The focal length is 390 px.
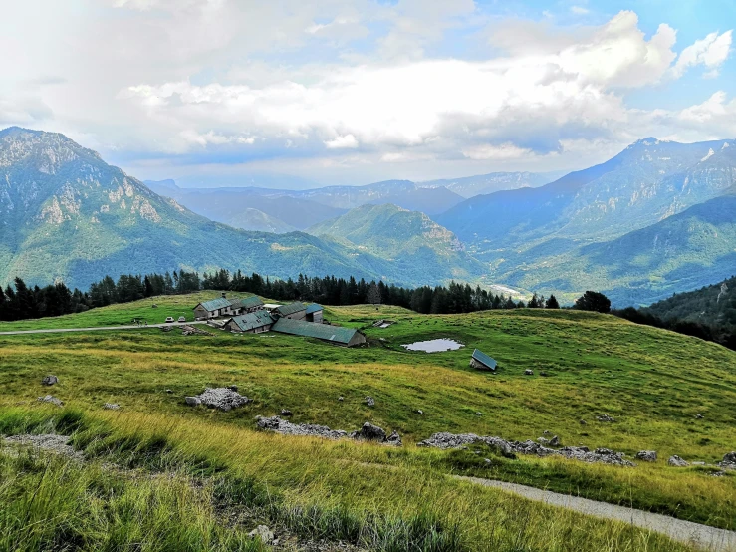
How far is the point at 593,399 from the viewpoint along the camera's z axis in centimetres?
4031

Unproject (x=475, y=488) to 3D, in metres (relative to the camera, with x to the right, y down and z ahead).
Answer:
(2.99, 5.90, 10.84)

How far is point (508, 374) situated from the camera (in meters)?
51.2

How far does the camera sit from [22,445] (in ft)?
25.7

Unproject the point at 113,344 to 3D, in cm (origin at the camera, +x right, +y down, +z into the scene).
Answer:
(-3461, 926, 5303)

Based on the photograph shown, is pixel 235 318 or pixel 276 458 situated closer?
pixel 276 458

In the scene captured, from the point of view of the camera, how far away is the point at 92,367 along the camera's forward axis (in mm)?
30797

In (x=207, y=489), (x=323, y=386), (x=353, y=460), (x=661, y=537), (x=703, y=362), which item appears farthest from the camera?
(x=703, y=362)

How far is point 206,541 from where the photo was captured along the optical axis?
15.3 feet

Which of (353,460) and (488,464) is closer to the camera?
(353,460)

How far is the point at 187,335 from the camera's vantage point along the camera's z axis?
2554 inches

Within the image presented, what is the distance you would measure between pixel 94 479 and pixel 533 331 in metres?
82.6

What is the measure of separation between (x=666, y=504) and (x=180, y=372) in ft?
101

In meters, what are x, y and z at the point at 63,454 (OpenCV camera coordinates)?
(-6.05, 3.55, 7.75)

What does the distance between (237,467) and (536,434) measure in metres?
25.7

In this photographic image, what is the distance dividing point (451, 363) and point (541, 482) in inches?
1701

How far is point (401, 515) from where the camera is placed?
250 inches

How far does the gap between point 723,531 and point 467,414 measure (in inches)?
779

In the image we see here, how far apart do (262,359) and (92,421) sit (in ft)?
135

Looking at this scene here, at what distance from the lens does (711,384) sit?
168 feet

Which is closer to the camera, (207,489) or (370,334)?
(207,489)

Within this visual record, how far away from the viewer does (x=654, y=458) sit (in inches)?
912

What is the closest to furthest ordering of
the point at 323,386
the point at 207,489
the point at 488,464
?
the point at 207,489 < the point at 488,464 < the point at 323,386
